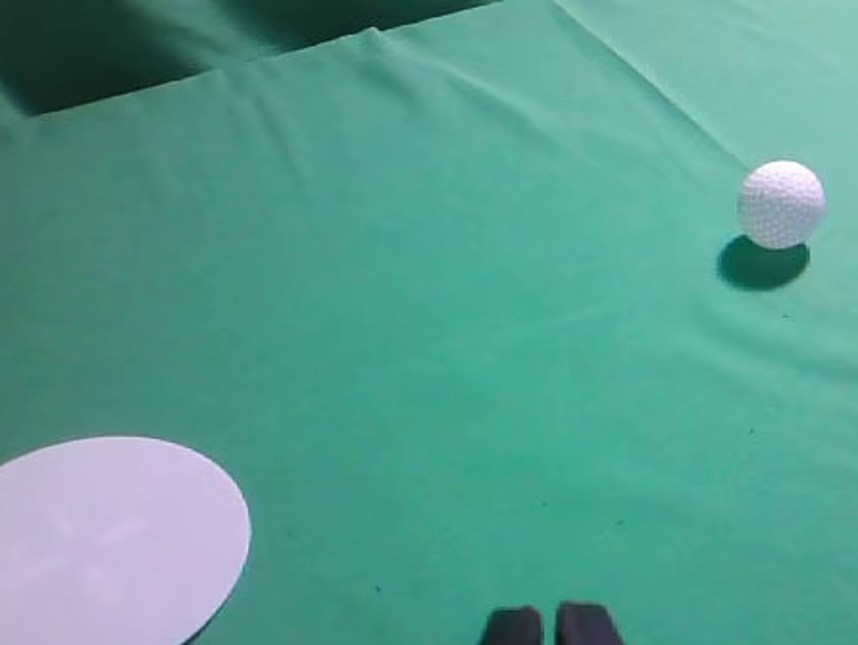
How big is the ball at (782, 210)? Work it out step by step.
Actual size ≈ 3.8 cm
Opposite edges: (782, 162), (782, 247)
Apparent size = 247 - 162 = 85 px
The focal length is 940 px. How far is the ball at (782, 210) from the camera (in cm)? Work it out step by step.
Distance from the camera = focal length · actual size / apparent size = 940 · 3.8 / 85 = 42.0 cm
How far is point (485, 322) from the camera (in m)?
0.440
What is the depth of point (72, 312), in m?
0.471
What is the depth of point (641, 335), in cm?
42.4
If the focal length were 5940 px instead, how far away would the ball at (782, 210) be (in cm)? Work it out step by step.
Distance from the camera = focal length · actual size / apparent size = 5940 · 3.8 / 85 = 265.6 cm
